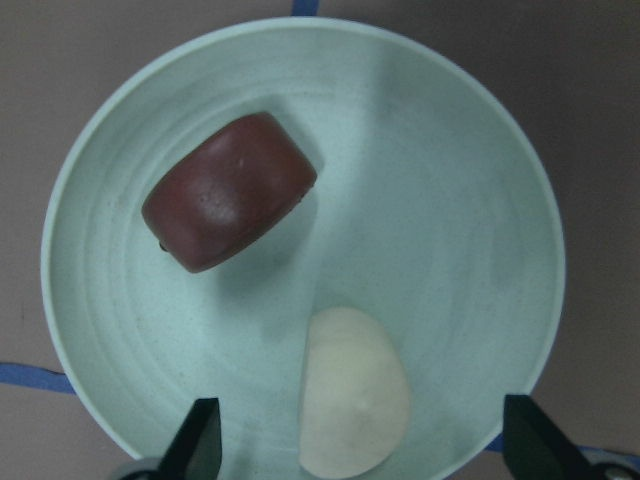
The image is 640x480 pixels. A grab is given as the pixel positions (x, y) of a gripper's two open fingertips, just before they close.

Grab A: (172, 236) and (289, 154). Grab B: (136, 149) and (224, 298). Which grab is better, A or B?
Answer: B

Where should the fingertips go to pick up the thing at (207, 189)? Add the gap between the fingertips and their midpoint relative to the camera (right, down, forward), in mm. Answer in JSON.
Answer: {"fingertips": [[186, 128], [283, 250]], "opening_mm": 60, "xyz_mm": [-34, -20, 182]}

